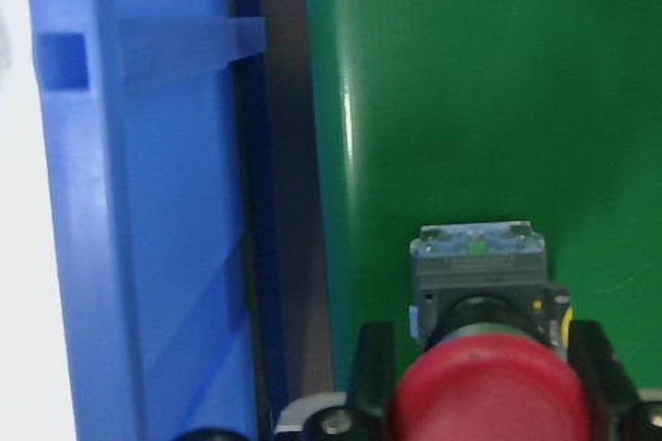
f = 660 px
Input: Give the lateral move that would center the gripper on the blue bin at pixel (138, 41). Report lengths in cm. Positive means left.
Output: +7.3
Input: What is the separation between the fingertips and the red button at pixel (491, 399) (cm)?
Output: 3.7
